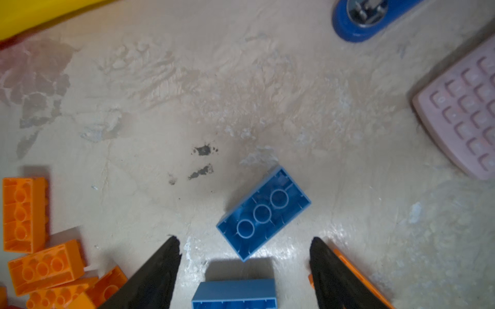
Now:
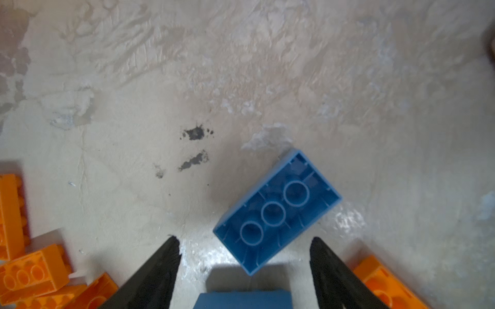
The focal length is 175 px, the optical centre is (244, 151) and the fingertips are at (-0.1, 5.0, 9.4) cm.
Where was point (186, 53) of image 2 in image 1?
[199, 89]
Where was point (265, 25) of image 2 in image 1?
[260, 74]
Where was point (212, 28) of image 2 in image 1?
[221, 73]
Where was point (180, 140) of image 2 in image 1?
[191, 155]
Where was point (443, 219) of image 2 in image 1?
[386, 222]
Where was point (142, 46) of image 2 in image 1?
[165, 81]
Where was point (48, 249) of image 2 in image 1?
[69, 243]
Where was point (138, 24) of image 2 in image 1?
[163, 65]
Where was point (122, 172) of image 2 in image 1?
[140, 179]
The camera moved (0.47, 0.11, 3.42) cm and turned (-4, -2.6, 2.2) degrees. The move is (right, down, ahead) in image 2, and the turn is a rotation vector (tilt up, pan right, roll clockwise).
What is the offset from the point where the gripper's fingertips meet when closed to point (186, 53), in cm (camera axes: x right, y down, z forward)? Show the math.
In image 1: (199, 89)
Lens distortion: small
With the camera's turn undone = (199, 89) rotated by (4, 2.6, -2.2) degrees = (204, 77)
Shift in y = 77 - 53 = 24 px
Pixels from centre = 77 - 151 = -74 px
Depth = (focal length × move down - pixels from centre × move ahead) / shift = (175 × 0.11 - (-74) × 3.42) / 24 = (19.25 - (-253.08)) / 24 = 272.33 / 24 = 11.3 cm
Right of the camera ≈ -3.8 cm
Down from the camera ≈ -6.0 cm
From the fingertips = (right, down, depth) - fingertips = (-3.8, -6.0, 11.3) - (-0.1, 5.0, 9.4) = (-3.7, -11.0, 1.9) cm
Between the fingers? no
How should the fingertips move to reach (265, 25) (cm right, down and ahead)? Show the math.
In image 1: (260, 74)
Lens distortion: small
With the camera's turn undone = (260, 74) rotated by (4, 2.6, -2.2) degrees = (265, 58)
Shift in y = 58 - 25 = 33 px
Pixels from centre = 58 - 151 = -93 px
Depth = (focal length × move down - pixels from centre × move ahead) / shift = (175 × 0.11 - (-93) × 3.42) / 33 = (19.25 - (-318.06)) / 33 = 337.31 / 33 = 10.2 cm
Right of the camera ≈ 1.2 cm
Down from the camera ≈ -6.9 cm
From the fingertips = (right, down, depth) - fingertips = (1.2, -6.9, 10.2) - (-0.1, 5.0, 9.4) = (1.3, -11.9, 0.8) cm
Between the fingers? no
